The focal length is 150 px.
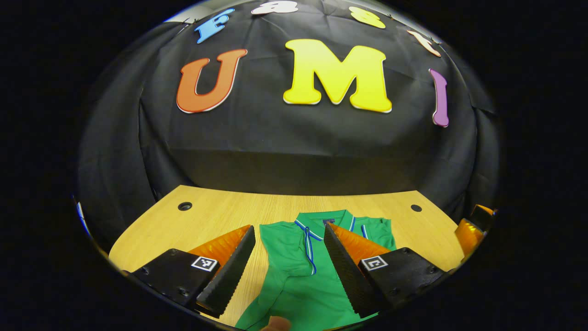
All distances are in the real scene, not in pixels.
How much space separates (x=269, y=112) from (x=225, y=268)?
41.7cm

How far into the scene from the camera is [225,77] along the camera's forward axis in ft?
1.172

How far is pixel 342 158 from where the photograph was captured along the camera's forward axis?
419 millimetres

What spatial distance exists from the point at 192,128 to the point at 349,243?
0.549m

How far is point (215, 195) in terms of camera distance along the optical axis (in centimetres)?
46.3

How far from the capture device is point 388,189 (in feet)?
1.583

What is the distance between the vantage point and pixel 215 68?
34.4cm

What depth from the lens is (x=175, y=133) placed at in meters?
0.406

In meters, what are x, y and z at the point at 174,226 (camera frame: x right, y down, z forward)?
(-0.324, 0.180, 0.275)

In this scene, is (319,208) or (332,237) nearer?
(332,237)

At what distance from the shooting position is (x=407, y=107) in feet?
1.073

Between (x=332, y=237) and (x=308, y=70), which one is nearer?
(x=332, y=237)

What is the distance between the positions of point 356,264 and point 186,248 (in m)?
0.353

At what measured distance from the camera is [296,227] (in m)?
0.342

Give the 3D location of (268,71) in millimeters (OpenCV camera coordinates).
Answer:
(-74, -339, 353)

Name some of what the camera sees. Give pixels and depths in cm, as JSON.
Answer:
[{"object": "green polo shirt", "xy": [294, 280], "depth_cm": 19.3}, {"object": "wooden table", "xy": [216, 216], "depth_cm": 36.0}]

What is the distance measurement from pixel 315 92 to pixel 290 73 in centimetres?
10.6
